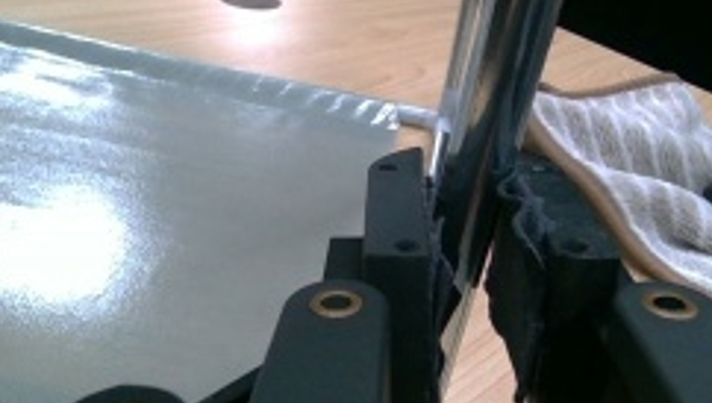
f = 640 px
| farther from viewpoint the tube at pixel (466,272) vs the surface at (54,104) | The surface at (54,104) |
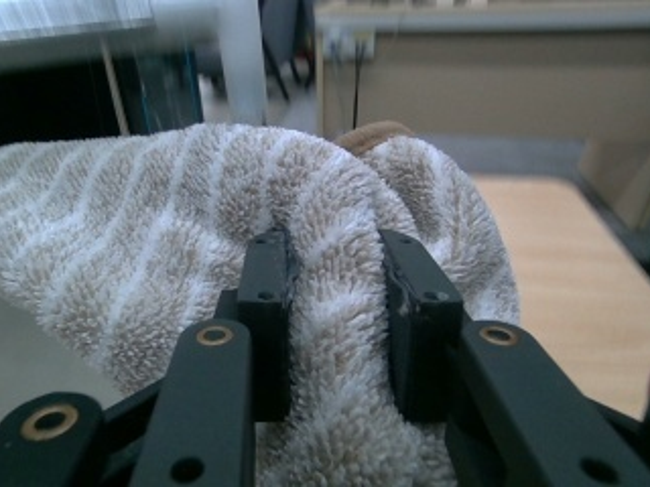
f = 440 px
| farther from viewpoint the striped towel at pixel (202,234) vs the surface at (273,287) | The striped towel at pixel (202,234) |
